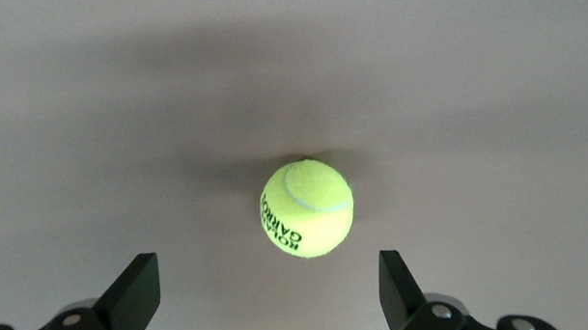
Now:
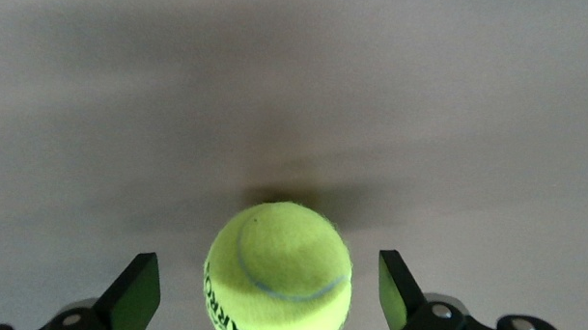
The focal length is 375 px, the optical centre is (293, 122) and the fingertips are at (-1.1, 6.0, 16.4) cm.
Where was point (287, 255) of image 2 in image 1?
[314, 187]
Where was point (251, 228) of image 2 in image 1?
[292, 171]
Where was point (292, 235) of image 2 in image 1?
[317, 176]
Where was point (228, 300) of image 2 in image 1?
[279, 211]
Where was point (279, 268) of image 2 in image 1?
[310, 193]
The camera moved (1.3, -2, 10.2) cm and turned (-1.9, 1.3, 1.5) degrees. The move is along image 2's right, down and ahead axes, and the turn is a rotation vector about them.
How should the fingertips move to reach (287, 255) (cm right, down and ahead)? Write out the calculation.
Match in image 1: (314, 187)
Lens distortion: small
Without the rotation = (314, 187) rotated by (1.9, -1.3, -1.5) degrees = (307, 174)
Parallax in y = 174 - 255 = -81 px
Pixels from centre = 174 - 122 = 52 px
Depth = (focal length · move down - pixels from centre · move ahead) / parallax = (375 · (-2) - 52 · 10.2) / (-81) = (-750 - 530.4) / (-81) = -1280.4 / (-81) = 15.8 cm
Right of the camera = (x - centre x) · depth / focal length = (287 - 293) · 15.8 / 375 = -0.3 cm
Down from the camera = (y - centre y) · depth / focal length = (255 - 122) · 15.8 / 375 = 5.6 cm
From the fingertips = (right, down, depth) - fingertips = (-0.3, 5.6, 15.8) - (-1.1, 6.0, 16.4) = (0.8, -0.4, -0.6) cm
Between the fingers? yes
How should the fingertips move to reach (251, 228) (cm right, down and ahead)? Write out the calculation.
Match in image 1: (292, 171)
Lens distortion: small
Without the rotation = (292, 171) rotated by (1.9, -1.3, -1.5) degrees = (285, 159)
Parallax in y = 159 - 228 = -69 px
Pixels from centre = 159 - 122 = 37 px
Depth = (focal length · move down - pixels from centre · move ahead) / parallax = (375 · (-2) - 37 · 10.2) / (-69) = (-750 - 377.4) / (-69) = -1127.4 / (-69) = 16.3 cm
Right of the camera = (x - centre x) · depth / focal length = (251 - 293) · 16.3 / 375 = -1.8 cm
Down from the camera = (y - centre y) · depth / focal length = (228 - 122) · 16.3 / 375 = 4.6 cm
From the fingertips = (right, down, depth) - fingertips = (-1.8, 4.6, 16.3) - (-1.1, 6.0, 16.4) = (-0.7, -1.4, -0.1) cm
Between the fingers? maybe
